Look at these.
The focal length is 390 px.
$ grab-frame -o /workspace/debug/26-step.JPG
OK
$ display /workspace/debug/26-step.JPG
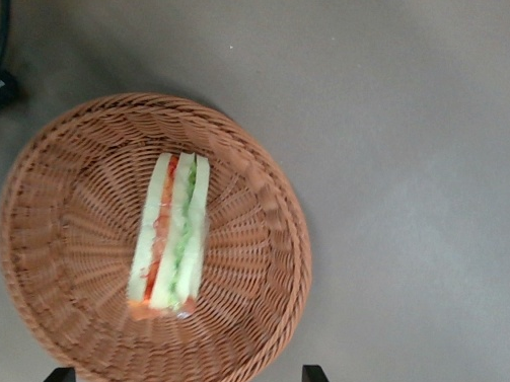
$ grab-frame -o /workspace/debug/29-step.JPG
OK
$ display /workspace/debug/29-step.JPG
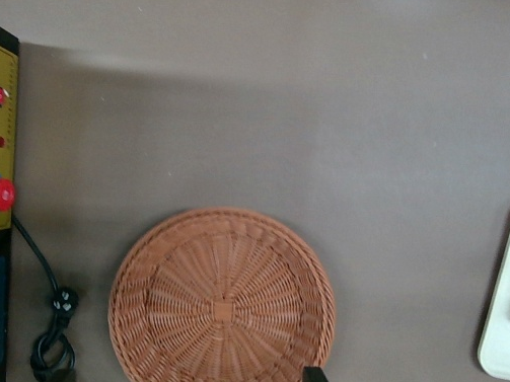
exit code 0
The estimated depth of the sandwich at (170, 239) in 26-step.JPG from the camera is 29.9 centimeters.
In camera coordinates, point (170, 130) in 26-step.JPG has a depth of 35.3 centimeters.
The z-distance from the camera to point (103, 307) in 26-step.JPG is 40.2 centimeters.
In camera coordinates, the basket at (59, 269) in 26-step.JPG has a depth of 39.5 centimeters.
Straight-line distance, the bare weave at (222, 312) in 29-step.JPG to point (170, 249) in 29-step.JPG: 11.5 centimeters.
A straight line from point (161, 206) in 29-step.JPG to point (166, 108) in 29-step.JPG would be 13.5 centimeters long.
